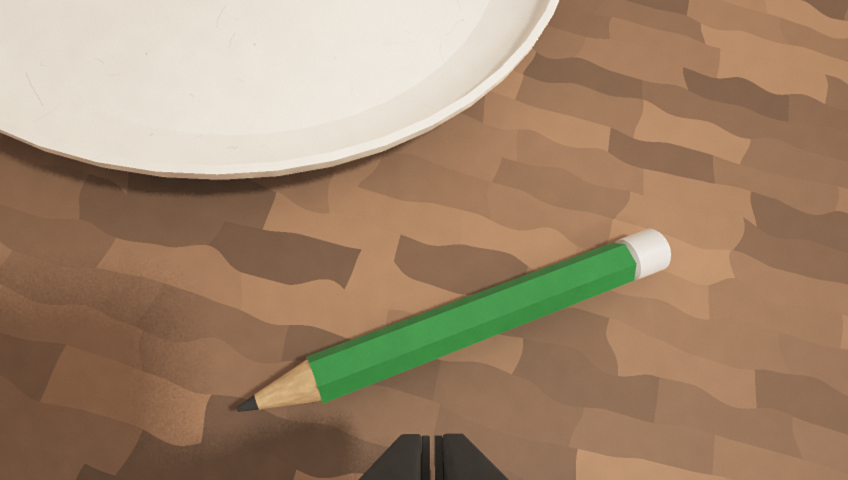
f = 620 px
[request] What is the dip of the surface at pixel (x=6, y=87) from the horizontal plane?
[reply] 24 degrees
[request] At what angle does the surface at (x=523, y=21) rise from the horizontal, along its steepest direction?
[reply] 35 degrees
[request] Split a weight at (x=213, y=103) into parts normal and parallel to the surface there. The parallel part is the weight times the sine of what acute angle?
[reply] 0 degrees
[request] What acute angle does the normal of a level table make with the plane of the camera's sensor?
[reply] 65 degrees
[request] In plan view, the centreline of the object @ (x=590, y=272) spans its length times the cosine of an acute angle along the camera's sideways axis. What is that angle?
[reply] 23 degrees
